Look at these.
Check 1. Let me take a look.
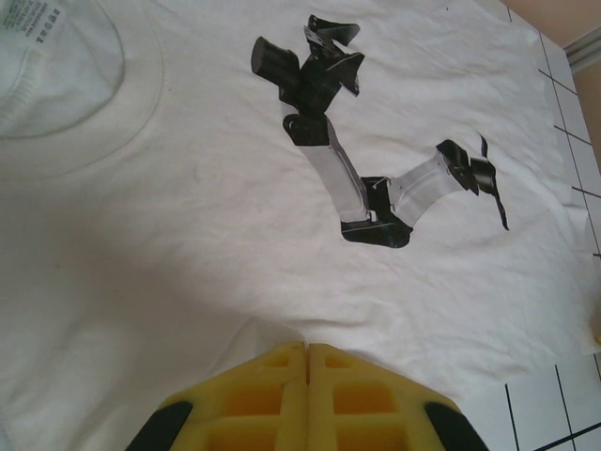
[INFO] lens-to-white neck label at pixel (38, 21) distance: 20.0cm
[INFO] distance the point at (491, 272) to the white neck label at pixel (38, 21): 40.6cm
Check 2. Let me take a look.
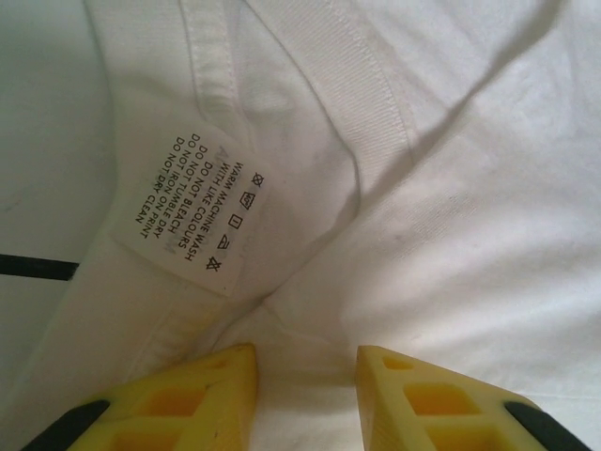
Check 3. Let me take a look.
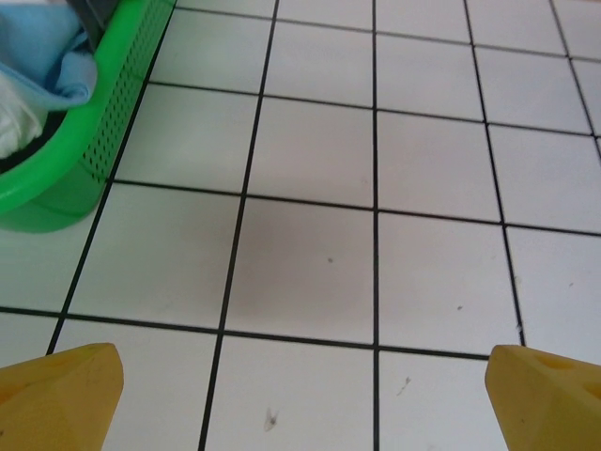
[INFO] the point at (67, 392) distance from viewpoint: 7.4cm
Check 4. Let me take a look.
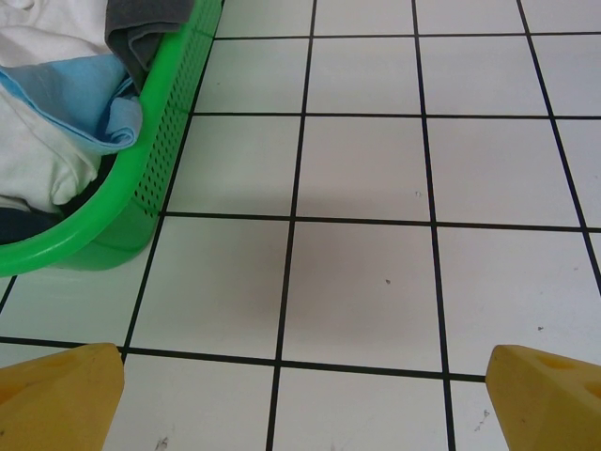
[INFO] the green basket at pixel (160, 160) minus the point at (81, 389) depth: 18.1cm
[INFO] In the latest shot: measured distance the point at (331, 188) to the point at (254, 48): 17.7cm
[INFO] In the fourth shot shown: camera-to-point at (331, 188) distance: 28.0cm
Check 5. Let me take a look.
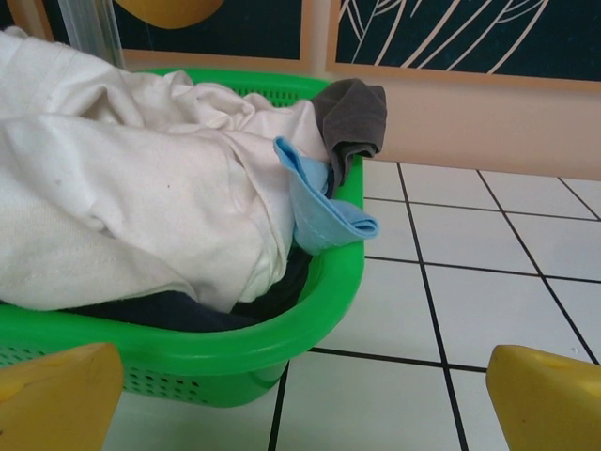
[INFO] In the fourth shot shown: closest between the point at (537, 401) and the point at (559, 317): the point at (537, 401)
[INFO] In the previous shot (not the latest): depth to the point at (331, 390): 21.7cm
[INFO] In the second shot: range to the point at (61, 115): 7.7cm
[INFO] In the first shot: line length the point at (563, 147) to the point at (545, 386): 37.8cm
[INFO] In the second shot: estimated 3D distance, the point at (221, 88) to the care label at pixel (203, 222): 3.3cm
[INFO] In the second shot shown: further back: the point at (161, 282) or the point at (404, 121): the point at (404, 121)
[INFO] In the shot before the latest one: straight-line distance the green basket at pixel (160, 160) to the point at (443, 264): 20.6cm
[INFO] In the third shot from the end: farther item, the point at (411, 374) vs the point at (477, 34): the point at (477, 34)
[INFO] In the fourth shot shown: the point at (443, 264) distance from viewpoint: 24.6cm
